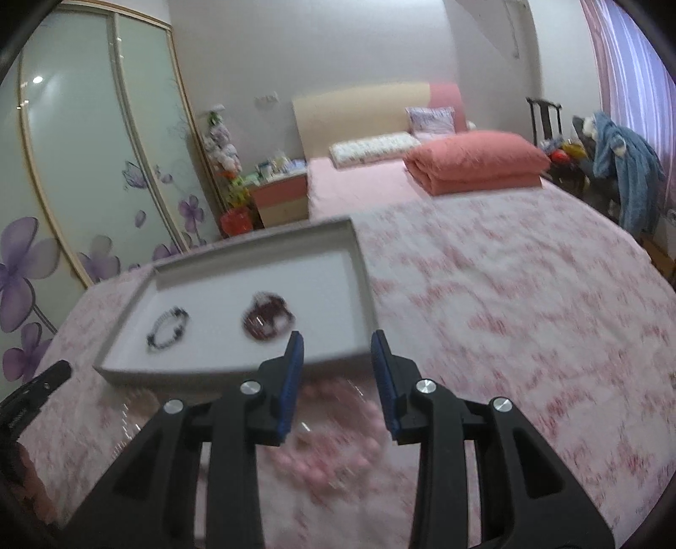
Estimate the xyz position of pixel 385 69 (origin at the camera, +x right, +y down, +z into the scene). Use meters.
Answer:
(0.418, -1.755, 1.662)

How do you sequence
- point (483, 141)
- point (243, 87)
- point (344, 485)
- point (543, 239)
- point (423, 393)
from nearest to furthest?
1. point (423, 393)
2. point (344, 485)
3. point (543, 239)
4. point (483, 141)
5. point (243, 87)

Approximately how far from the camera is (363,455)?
13.8 centimetres

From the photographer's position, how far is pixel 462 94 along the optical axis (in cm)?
177.6

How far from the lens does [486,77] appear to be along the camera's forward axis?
1.65m

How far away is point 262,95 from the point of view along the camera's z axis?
1734 millimetres

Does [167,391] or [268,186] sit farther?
[268,186]

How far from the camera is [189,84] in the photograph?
1539 millimetres

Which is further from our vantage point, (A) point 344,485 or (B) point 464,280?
(B) point 464,280

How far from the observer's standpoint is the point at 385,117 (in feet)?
6.12

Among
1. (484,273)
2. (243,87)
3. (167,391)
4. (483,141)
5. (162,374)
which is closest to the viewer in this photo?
(162,374)

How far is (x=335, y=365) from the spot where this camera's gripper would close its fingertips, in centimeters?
5.0

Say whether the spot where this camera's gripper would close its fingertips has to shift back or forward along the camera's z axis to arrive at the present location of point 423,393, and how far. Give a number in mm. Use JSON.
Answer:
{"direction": "back", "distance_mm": 57}

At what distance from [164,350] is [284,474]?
20.3 centimetres

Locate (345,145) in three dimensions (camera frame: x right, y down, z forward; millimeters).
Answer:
(68, -1027, 1871)

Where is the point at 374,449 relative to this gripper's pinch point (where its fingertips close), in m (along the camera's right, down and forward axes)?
(0.023, 0.076, 0.011)

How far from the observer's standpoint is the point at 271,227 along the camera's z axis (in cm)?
209.7

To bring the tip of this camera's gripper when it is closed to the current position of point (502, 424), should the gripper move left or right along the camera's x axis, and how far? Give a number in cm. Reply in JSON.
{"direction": "right", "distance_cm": 4.8}

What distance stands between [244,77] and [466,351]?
7.885ft

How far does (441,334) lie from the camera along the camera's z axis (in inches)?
7.93

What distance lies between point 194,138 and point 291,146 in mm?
881

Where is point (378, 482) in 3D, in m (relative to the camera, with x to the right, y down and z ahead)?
(0.026, 0.127, 0.120)

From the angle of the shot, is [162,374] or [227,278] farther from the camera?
[227,278]

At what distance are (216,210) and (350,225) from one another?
2.19 meters

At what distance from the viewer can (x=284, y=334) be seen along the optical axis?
0.24 metres

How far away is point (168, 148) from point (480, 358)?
206.8cm

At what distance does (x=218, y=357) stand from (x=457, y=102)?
2545 mm
